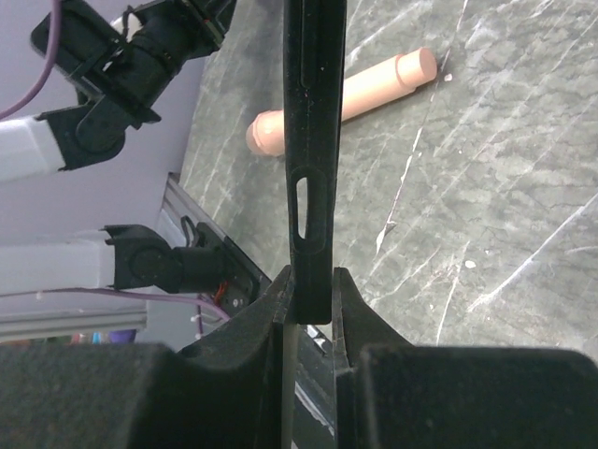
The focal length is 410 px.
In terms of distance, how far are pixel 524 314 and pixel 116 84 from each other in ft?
1.435

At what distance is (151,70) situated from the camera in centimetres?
45.1

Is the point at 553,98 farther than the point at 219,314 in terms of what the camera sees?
No

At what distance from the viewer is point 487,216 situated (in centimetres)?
26.7

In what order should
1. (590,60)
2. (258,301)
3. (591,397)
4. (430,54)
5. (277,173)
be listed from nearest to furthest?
1. (591,397)
2. (258,301)
3. (590,60)
4. (430,54)
5. (277,173)

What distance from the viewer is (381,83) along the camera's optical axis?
1.048ft

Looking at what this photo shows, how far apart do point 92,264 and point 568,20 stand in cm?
48.7

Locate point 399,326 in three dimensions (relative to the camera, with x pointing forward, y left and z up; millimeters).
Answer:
(322, -82, -83)

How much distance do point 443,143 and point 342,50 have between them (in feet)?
0.794

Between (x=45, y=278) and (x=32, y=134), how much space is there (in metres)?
0.149

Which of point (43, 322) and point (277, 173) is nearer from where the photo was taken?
point (277, 173)

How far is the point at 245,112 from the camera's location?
57.0cm

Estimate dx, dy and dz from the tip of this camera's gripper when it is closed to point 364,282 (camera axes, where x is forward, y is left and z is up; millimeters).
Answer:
(208, -52, -33)

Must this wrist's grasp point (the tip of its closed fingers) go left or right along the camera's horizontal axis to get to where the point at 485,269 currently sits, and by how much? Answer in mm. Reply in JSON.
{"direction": "right", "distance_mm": 120}

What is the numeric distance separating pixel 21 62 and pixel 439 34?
0.606 m

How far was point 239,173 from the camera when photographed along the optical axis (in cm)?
56.7

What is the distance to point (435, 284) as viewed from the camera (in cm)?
29.7

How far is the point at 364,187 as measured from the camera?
36.6 cm

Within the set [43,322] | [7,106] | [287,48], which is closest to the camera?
[287,48]

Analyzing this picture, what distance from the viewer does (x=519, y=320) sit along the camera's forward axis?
24.4 cm

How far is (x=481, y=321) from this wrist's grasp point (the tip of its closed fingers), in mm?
172

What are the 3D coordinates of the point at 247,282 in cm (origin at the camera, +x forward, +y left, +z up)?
(51.1, 6.3, -7.1)

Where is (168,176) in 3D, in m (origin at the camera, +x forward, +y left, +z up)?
(0.794, 0.246, 0.092)

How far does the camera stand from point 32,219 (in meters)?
0.706

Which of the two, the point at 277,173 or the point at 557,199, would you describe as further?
the point at 277,173

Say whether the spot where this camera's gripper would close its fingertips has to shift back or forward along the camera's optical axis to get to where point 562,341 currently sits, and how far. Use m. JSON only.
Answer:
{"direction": "forward", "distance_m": 0.074}

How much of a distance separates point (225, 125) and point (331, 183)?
1.799ft
